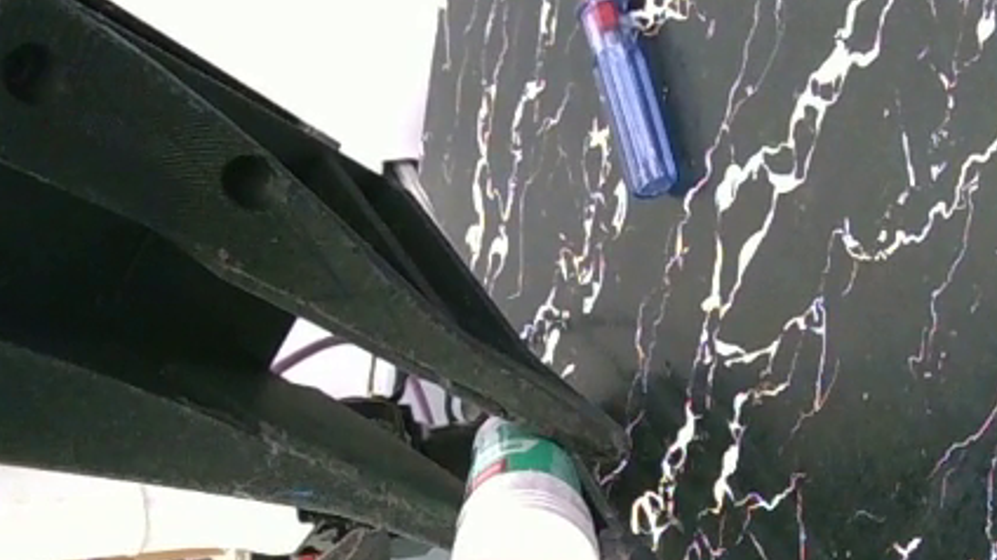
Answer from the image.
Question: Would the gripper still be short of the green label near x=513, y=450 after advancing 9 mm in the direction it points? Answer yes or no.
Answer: yes

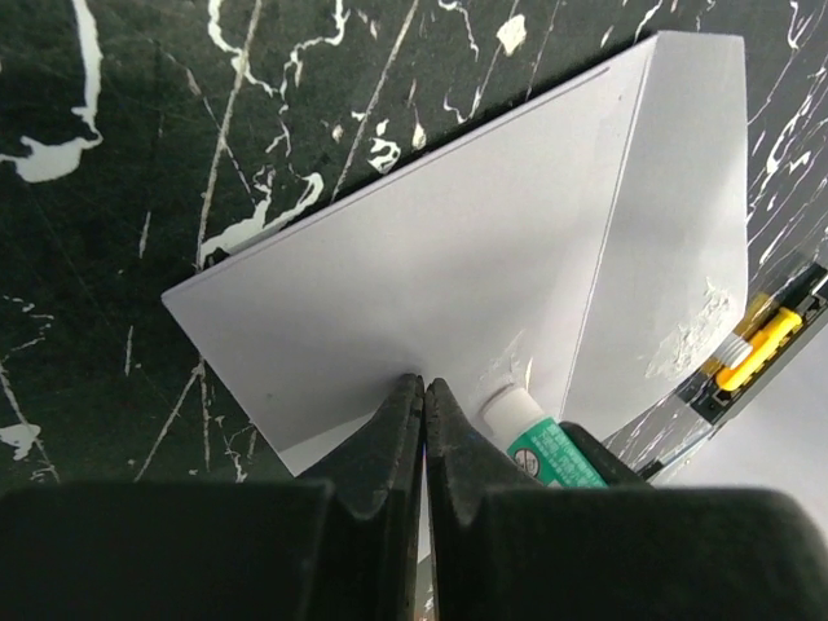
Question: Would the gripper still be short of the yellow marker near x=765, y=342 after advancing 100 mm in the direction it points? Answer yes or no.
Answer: yes

